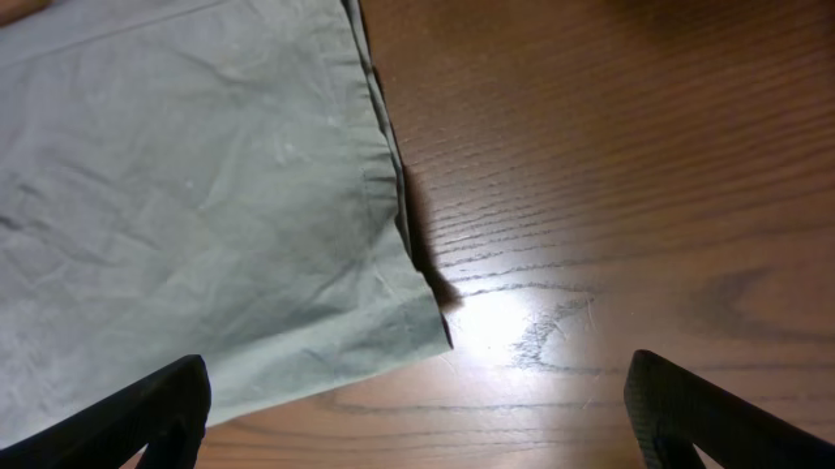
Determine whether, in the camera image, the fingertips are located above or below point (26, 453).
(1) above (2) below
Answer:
1
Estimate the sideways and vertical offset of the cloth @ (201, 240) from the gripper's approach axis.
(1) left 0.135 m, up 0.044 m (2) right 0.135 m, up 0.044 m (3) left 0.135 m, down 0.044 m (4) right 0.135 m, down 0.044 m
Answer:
3
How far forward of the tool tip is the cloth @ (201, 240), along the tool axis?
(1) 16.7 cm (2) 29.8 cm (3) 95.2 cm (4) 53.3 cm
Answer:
1
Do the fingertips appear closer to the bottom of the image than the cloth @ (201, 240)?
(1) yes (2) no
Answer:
1
